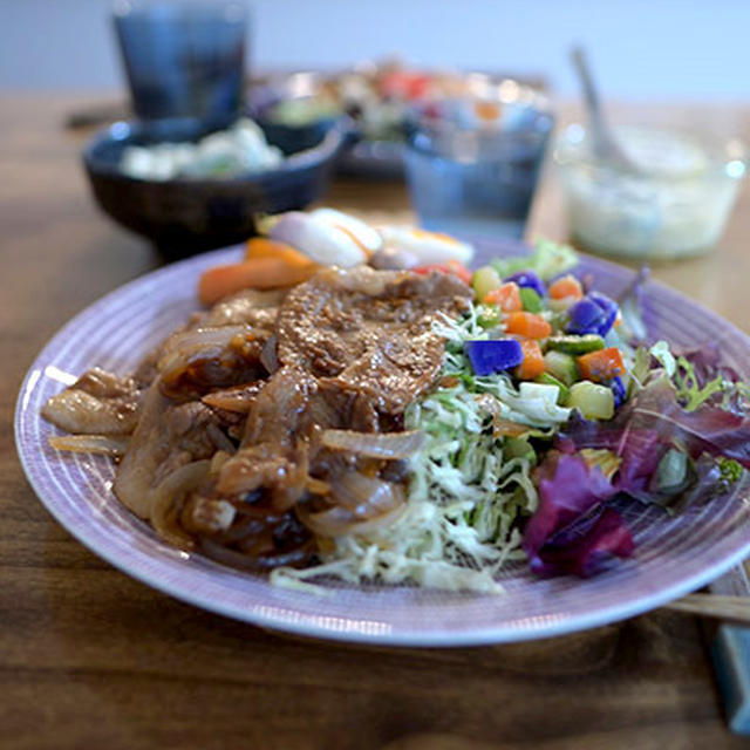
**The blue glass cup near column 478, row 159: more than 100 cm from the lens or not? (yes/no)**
no

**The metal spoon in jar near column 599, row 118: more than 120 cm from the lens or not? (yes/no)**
no

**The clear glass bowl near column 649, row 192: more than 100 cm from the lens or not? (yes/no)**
no

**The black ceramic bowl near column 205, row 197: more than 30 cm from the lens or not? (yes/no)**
yes

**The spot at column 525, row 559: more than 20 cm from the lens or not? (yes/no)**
yes

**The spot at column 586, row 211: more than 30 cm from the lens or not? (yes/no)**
yes

